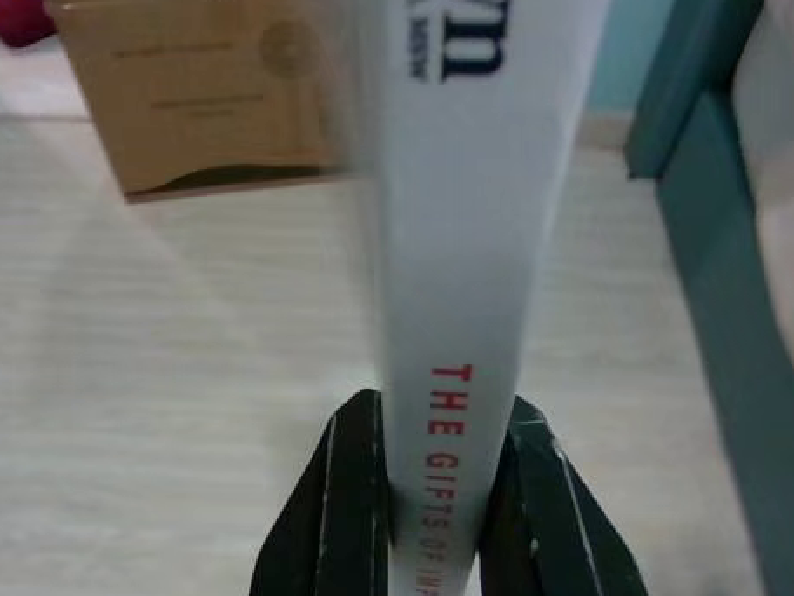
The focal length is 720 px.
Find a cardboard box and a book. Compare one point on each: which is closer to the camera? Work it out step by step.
Cardboard box: pixel (194, 67), depth ≈ 94.5 cm
Book: pixel (471, 267), depth ≈ 5.8 cm
Comparison: 5.8 < 94.5
Answer: book
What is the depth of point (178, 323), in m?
0.950
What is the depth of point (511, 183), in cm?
5.6
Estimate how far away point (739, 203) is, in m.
0.872
